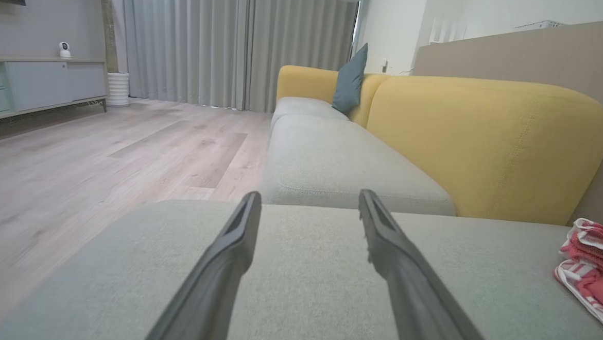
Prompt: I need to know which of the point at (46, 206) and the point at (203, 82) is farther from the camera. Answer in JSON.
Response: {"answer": "point at (203, 82)"}

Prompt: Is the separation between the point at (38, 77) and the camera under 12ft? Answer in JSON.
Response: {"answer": true}

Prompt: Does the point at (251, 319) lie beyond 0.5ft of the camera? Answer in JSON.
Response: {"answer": true}

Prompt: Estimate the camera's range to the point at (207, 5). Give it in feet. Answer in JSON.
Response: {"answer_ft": 11}

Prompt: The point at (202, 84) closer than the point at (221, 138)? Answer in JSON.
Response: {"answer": false}

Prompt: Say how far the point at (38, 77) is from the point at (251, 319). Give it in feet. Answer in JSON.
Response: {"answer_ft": 8}

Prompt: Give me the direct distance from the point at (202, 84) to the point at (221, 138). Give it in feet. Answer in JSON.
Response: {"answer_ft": 6}

